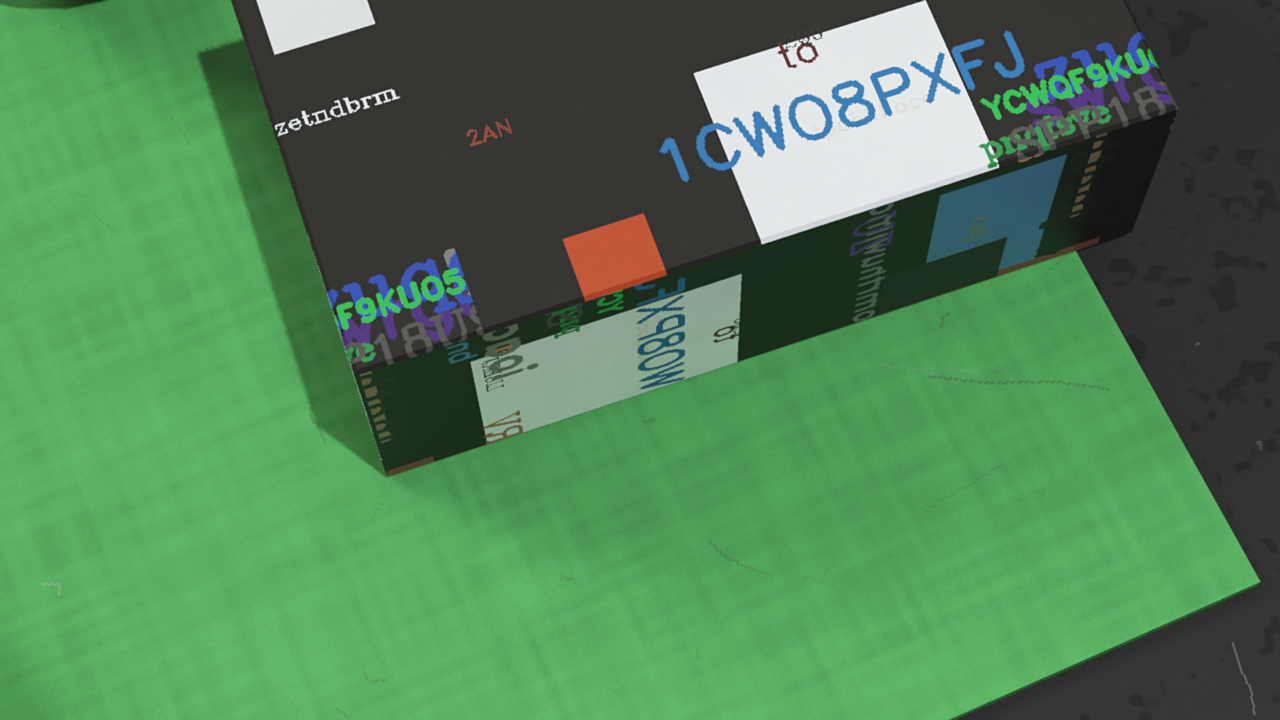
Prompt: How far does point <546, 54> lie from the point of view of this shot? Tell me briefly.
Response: 496mm.

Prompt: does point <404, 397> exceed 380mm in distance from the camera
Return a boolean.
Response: true

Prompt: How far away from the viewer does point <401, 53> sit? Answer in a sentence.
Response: That's 496mm.

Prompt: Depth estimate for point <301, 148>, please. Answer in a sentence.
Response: Its depth is about 489mm.

